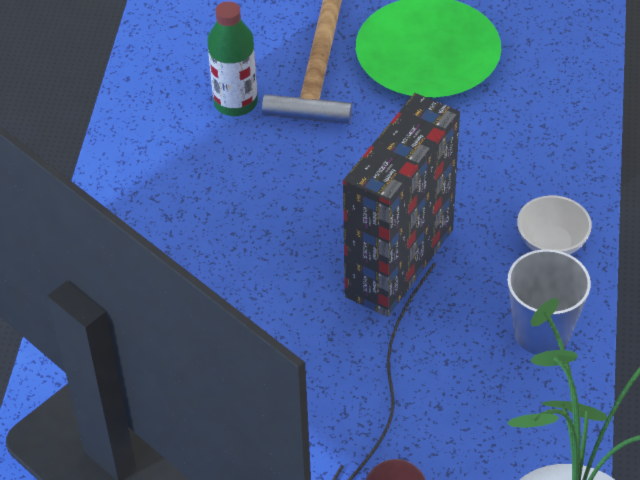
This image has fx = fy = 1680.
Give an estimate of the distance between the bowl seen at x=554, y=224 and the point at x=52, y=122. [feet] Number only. 4.7
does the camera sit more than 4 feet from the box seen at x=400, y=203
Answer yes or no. Yes
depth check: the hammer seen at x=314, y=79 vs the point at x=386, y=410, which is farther hammer seen at x=314, y=79
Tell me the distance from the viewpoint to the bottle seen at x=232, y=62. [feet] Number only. 6.7
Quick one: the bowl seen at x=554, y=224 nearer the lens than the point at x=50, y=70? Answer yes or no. Yes
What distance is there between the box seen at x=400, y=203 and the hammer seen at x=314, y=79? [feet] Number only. 1.3
